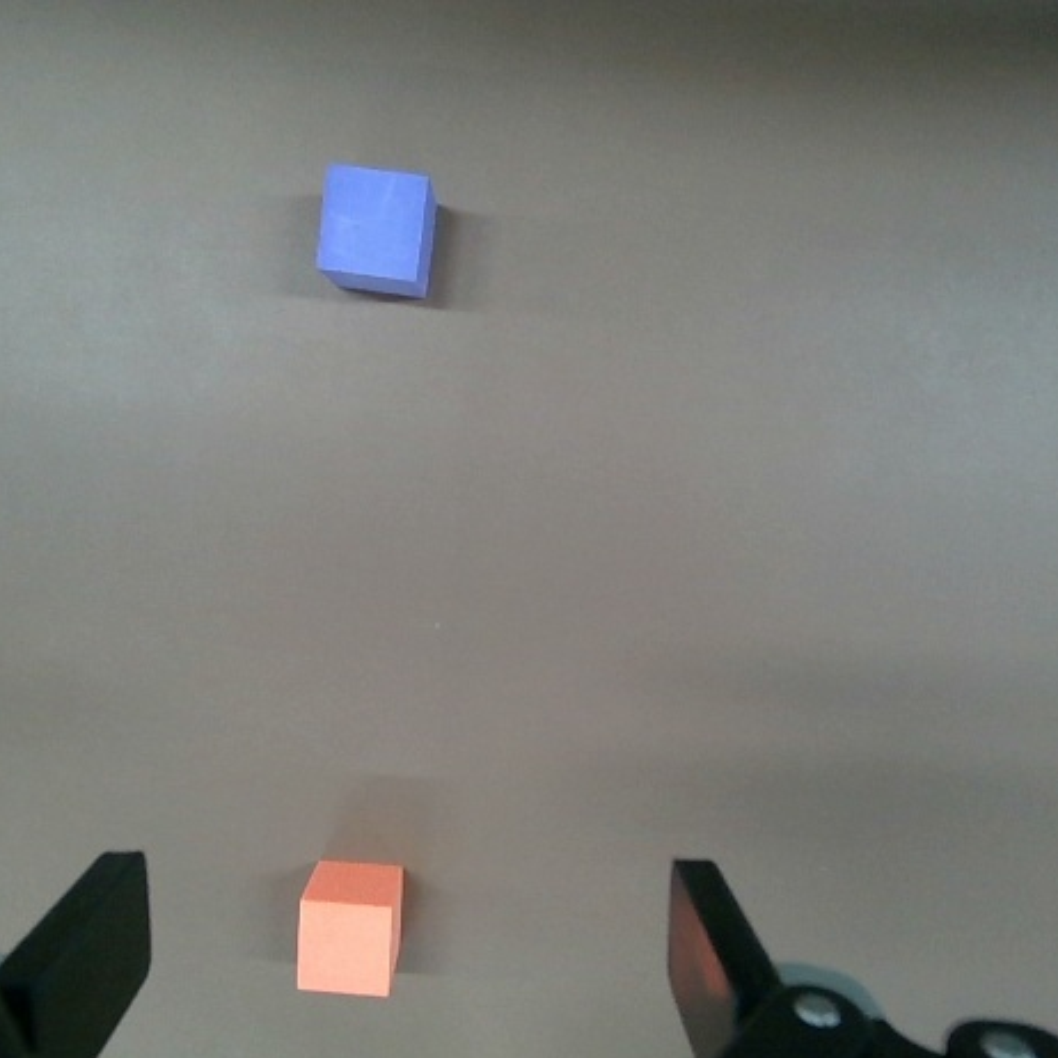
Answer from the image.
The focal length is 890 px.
How wide is the orange block at x=349, y=926 where the fingers would close on it in mm? Format: JSON
=> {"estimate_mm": 66}
Before I pick it up, is the purple block at x=376, y=227 wider than 30 mm? Format: JSON
=> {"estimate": true}
Estimate the camera's range to the purple block at x=376, y=227. [mm] Format: JSON
=> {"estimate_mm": 505}
